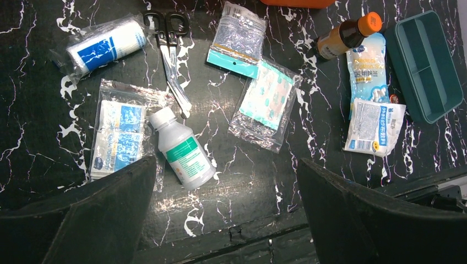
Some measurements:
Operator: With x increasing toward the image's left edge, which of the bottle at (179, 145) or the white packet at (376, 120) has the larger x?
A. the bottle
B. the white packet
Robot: A.
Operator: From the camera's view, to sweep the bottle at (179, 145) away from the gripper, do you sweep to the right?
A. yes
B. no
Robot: B.
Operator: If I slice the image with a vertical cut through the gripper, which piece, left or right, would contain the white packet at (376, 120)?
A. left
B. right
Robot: B.
